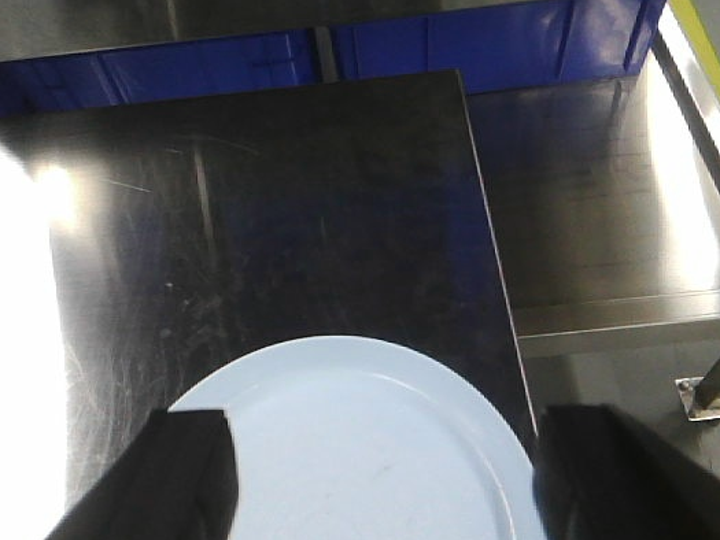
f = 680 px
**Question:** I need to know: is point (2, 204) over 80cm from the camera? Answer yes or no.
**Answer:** no

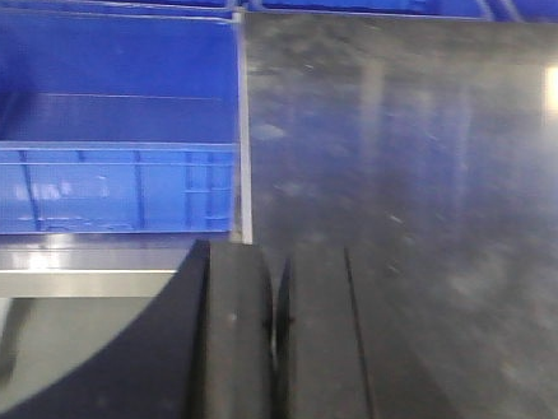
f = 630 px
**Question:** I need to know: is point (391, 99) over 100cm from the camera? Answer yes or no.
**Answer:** no

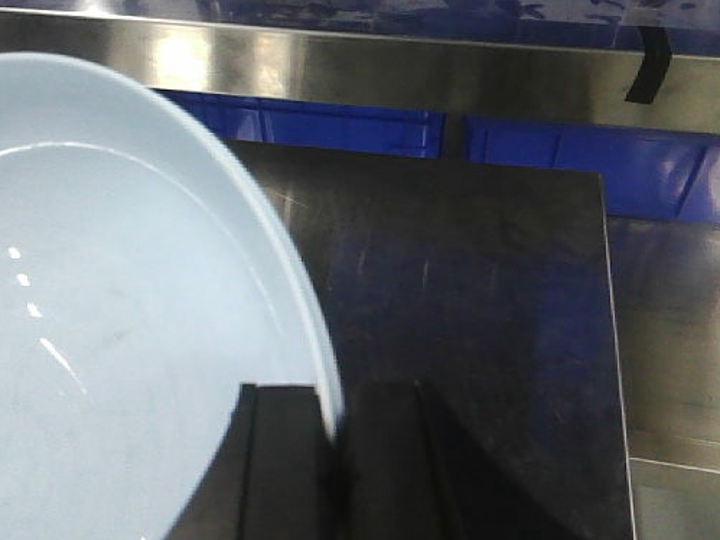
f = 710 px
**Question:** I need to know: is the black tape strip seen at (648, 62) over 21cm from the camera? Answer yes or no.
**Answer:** yes

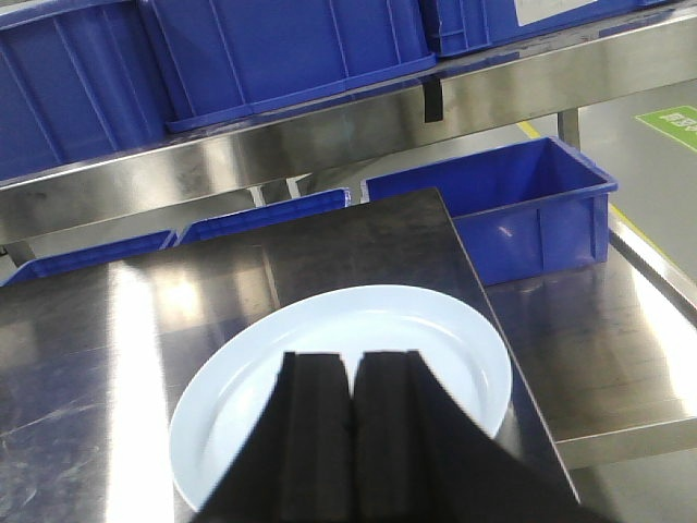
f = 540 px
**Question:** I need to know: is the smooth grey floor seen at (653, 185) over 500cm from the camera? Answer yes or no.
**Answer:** no

